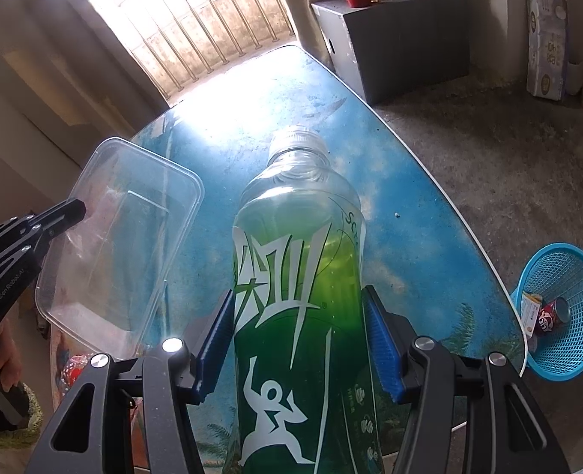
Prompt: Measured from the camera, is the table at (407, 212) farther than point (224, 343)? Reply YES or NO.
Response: YES

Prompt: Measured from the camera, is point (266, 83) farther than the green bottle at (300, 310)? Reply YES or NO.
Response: YES

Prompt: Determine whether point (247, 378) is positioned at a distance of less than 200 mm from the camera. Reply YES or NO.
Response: YES

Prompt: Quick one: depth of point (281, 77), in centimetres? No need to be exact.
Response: 34 cm, roughly.

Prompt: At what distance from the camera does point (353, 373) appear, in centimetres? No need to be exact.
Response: The depth is 9 cm.

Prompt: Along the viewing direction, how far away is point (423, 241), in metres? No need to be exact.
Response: Roughly 0.17 m from the viewpoint.

